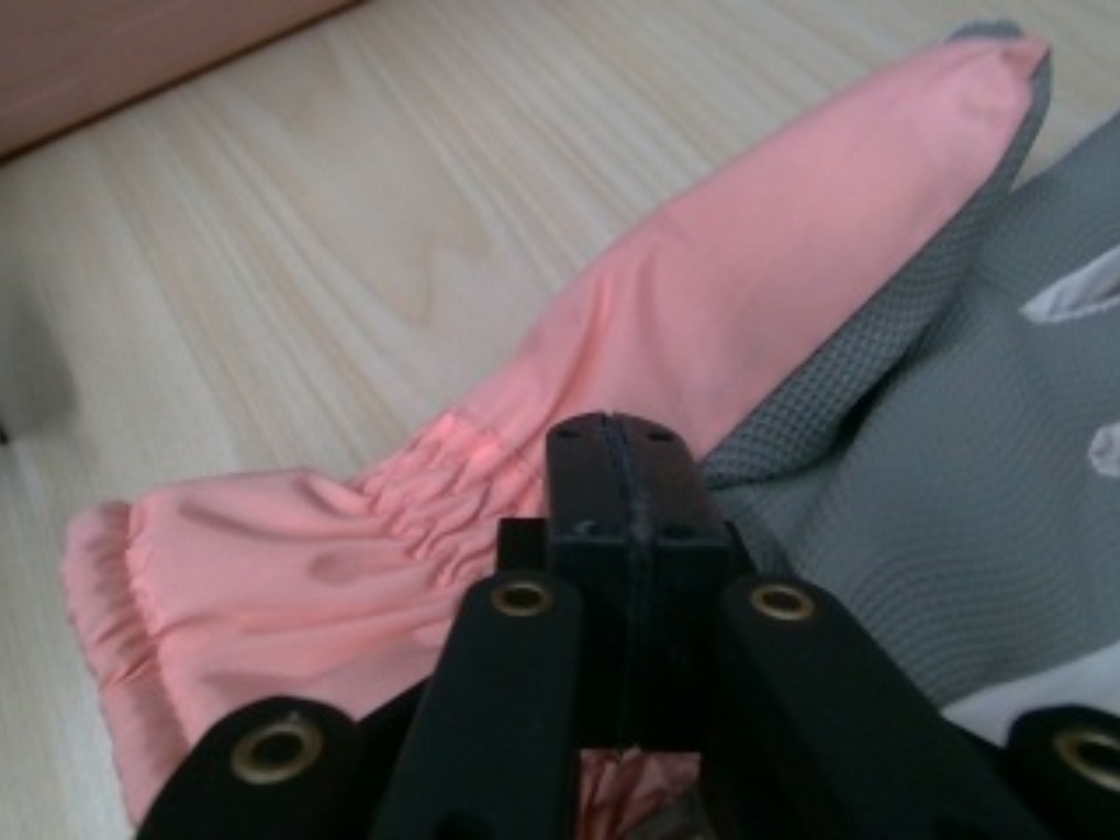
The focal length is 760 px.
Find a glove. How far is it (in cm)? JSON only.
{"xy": [260, 586], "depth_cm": 9.6}
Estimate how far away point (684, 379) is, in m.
0.096
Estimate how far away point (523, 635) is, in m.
0.063
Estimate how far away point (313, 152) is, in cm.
20.1
